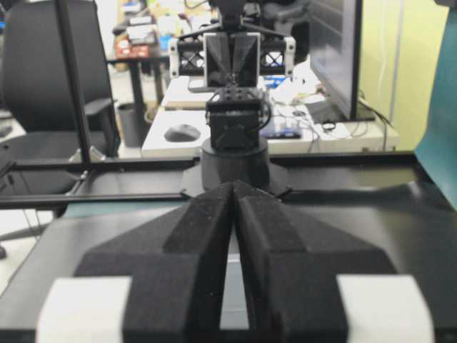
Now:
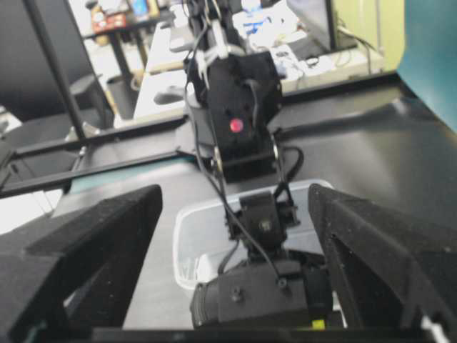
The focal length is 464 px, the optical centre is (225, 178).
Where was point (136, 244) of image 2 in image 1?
on the gripper
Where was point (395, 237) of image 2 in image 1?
on the gripper
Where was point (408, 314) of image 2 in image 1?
on the gripper
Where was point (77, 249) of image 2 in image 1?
on the gripper
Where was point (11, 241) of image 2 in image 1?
on the gripper
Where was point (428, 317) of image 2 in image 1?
on the gripper
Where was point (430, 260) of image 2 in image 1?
on the gripper
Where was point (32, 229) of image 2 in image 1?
on the gripper
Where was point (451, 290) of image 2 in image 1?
on the gripper
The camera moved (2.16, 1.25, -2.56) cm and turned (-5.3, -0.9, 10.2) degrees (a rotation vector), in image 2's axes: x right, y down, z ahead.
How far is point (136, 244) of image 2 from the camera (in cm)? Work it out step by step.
Match in image 1: it moves with the camera, so can't triangulate
Depth ≈ 13.5 cm
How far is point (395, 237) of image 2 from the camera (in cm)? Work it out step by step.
Match in image 1: it moves with the camera, so can't triangulate
Depth ≈ 9.5 cm
